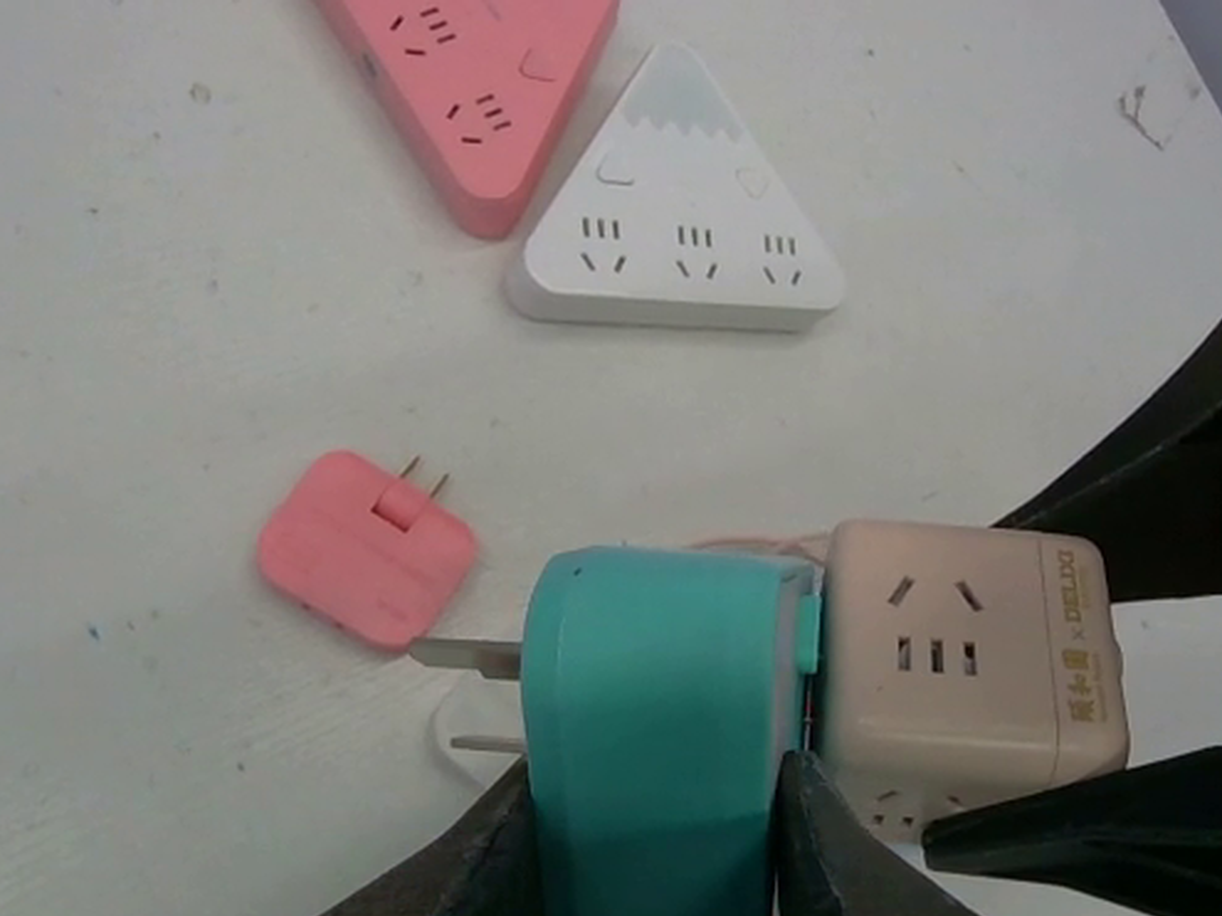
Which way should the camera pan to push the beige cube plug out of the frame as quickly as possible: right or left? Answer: left
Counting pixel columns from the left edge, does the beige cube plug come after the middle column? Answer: yes
